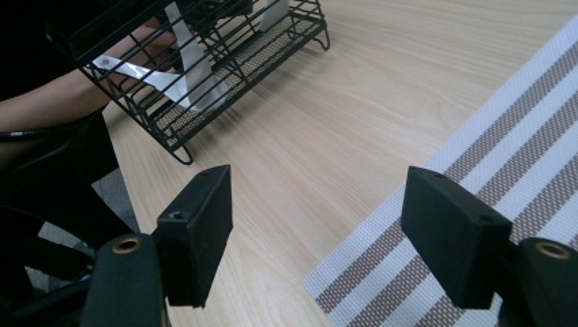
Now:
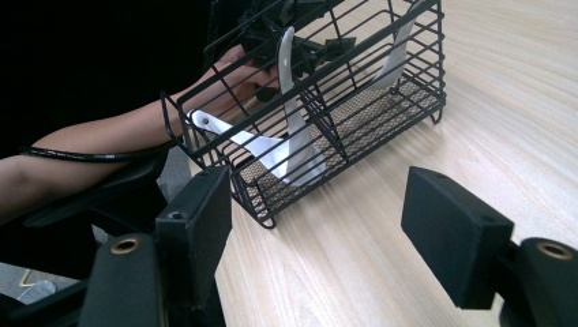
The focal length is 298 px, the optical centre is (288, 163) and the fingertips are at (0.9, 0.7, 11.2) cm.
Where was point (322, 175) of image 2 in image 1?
[224, 96]
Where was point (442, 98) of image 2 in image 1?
[322, 20]
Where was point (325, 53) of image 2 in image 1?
[223, 6]
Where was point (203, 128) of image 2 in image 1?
[104, 68]
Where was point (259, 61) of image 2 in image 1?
[162, 21]
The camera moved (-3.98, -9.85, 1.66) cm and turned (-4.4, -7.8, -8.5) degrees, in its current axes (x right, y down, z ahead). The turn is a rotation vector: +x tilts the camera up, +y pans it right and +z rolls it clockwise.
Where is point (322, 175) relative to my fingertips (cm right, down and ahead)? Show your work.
In image 1: (224, 96)
Lens distortion: small
Without the rotation = (224, 96) rotated by (4.4, 7.8, 8.5) degrees = (277, 67)
Parallax in y = 67 - 175 = -108 px
Pixels from centre = 67 - 163 = -96 px
Depth = (focal length · move down - pixels from centre · move ahead) / parallax = (298 · (-9.85) - (-96) · 1.66) / (-108) = (-2935.3 - (-159.36)) / (-108) = -2775.94 / (-108) = 25.7 cm
Right of the camera = (x - centre x) · depth / focal length = (322 - 288) · 25.7 / 298 = 2.9 cm
Down from the camera = (y - centre y) · depth / focal length = (175 - 163) · 25.7 / 298 = 1.0 cm
Offset = (right, down, depth) - fingertips = (2.9, 1.0, 25.7) - (0.9, 0.7, 11.2) = (2.0, 0.3, 14.5) cm
Would the fingertips close on that exact spot? no
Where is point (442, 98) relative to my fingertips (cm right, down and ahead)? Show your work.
In image 1: (322, 20)
Lens distortion: small
Without the rotation = (322, 20) rotated by (4.4, 7.8, 8.5) degrees = (391, -4)
Parallax in y = -4 - 98 = -102 px
Pixels from centre = -4 - 163 = -167 px
Depth = (focal length · move down - pixels from centre · move ahead) / parallax = (298 · (-9.85) - (-167) · 1.66) / (-102) = (-2935.3 - (-277.22)) / (-102) = -2658.08 / (-102) = 26.1 cm
Right of the camera = (x - centre x) · depth / focal length = (442 - 288) · 26.1 / 298 = 13.5 cm
Down from the camera = (y - centre y) · depth / focal length = (98 - 163) · 26.1 / 298 = -5.7 cm
Offset = (right, down, depth) - fingertips = (13.5, -5.7, 26.1) - (0.9, 0.7, 11.2) = (12.6, -6.4, 14.9) cm
Would the fingertips close on that exact spot? no
